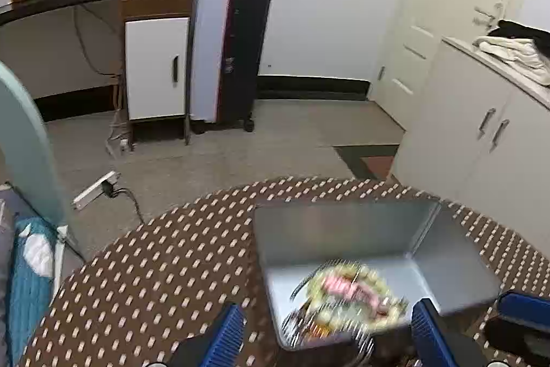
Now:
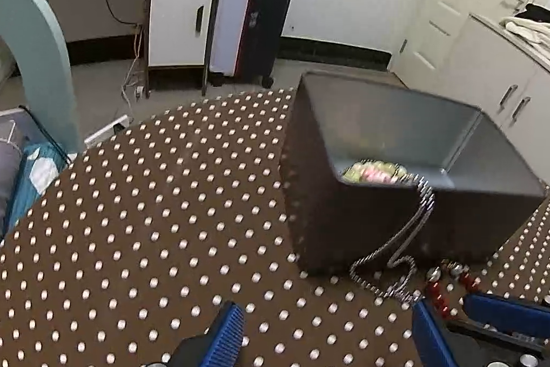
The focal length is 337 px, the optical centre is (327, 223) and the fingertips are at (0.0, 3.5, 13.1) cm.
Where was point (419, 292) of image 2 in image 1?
out of view
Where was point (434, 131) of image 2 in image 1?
[393, 226]
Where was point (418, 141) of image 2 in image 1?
[379, 236]
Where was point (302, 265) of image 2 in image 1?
out of view
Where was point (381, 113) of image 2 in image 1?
[338, 221]
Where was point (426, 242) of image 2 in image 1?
[384, 348]
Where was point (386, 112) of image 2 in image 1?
[342, 220]
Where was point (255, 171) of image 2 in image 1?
[229, 270]
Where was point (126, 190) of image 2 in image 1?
[122, 299]
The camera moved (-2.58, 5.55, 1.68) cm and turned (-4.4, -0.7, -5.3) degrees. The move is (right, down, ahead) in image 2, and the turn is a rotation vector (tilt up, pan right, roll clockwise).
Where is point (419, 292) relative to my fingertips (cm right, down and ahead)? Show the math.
In image 1: out of view, so can't triangulate
Depth by eye ≈ 18.5 cm
Right of the camera ≈ 5.3 cm
Down from the camera ≈ 4.0 cm
Offset = (right, down, depth) - fingertips = (5.3, 4.0, 18.5) - (0.0, 3.5, 13.1) = (5.3, 0.5, 5.4) cm
Between the fingers? no
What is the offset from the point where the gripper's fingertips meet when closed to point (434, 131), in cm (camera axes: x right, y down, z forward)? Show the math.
In image 1: (393, 226)
Lens distortion: too large to triangulate
Depth by eye ≈ 23.3 cm
Right of the camera ≈ 7.9 cm
Down from the camera ≈ -6.8 cm
Offset = (right, down, depth) - fingertips = (7.9, -6.8, 23.3) - (0.0, 3.5, 13.1) = (7.9, -10.3, 10.2) cm
Between the fingers? no
